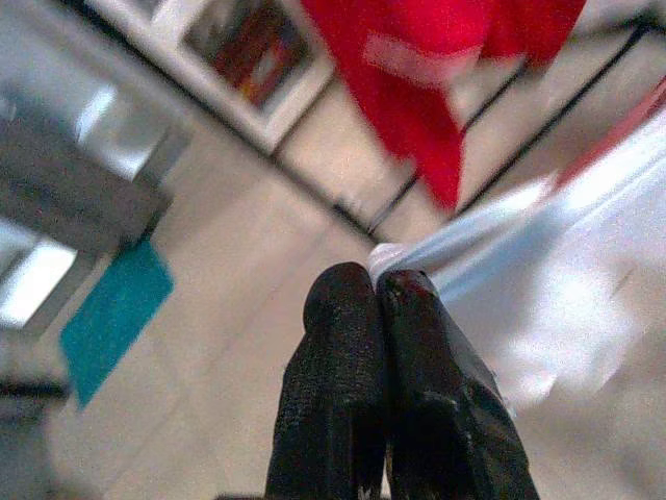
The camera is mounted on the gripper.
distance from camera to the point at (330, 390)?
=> 0.059 meters
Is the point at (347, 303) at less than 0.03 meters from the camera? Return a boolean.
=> false
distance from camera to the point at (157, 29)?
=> 0.832 meters
